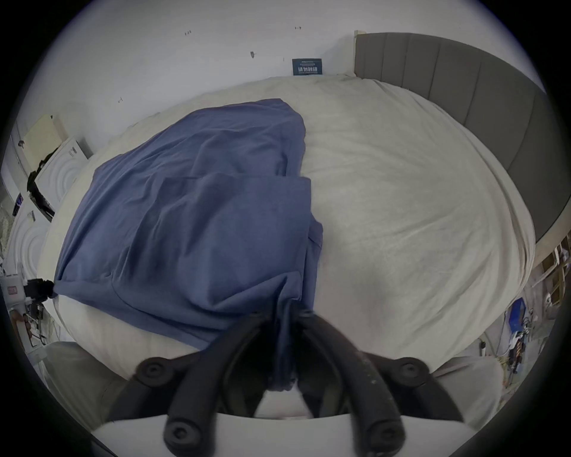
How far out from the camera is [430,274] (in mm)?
113

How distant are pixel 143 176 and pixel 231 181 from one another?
0.653ft

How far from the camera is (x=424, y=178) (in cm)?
16.9

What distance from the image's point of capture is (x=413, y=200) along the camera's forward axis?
0.154 m

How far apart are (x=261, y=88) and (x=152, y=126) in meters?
0.469

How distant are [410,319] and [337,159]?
0.191 m

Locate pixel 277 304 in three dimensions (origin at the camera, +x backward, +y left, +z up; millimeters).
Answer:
(-101, 5, -48)

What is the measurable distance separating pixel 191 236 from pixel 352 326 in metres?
0.159

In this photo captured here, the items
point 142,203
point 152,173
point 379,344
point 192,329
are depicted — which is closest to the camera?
point 379,344

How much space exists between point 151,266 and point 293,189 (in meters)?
0.165

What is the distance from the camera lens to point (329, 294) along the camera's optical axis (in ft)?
0.394

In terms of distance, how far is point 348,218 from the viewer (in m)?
0.152

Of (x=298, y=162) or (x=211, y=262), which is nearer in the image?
(x=211, y=262)

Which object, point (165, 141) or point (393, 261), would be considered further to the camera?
point (165, 141)

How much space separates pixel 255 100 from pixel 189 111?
274 mm

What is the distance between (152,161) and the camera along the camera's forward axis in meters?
0.238

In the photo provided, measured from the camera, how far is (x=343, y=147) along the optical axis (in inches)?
8.21

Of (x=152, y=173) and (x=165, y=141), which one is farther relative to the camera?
(x=165, y=141)

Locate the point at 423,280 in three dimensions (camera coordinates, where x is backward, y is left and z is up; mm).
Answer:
(-112, -122, -45)

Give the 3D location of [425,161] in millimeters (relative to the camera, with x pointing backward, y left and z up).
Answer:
(-184, -211, 102)

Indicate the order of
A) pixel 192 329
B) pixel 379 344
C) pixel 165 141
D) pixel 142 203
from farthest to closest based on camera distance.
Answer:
pixel 165 141 > pixel 142 203 > pixel 192 329 > pixel 379 344

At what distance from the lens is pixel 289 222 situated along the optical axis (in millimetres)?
141

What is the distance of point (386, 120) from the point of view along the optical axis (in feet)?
0.816
